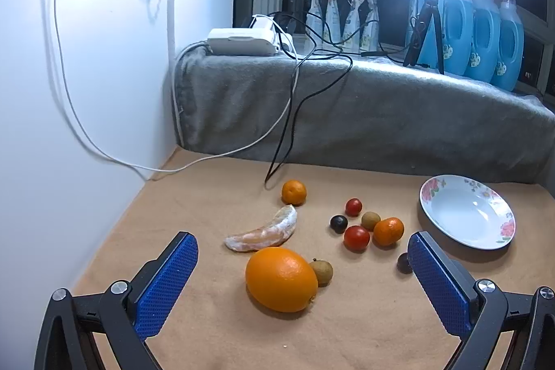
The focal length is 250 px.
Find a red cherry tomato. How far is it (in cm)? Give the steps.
Pixel: (356, 237)
Edge pixels: (350, 251), (362, 226)
Apparent size = sqrt((362 - 350)^2 + (251 - 226)^2) = 28 px
Actual size: about 3.4 cm
Depth = focal length * actual size / apparent size = 250 * 3.4 / 28 = 30.4 cm
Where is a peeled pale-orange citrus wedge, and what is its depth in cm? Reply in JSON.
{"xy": [264, 232], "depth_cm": 28.9}
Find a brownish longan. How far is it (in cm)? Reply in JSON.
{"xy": [321, 272], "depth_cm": 24.2}
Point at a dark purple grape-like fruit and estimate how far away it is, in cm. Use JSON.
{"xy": [338, 223], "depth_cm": 32.0}
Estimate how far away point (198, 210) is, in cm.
33.7
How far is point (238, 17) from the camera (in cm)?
84.0
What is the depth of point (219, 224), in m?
0.319
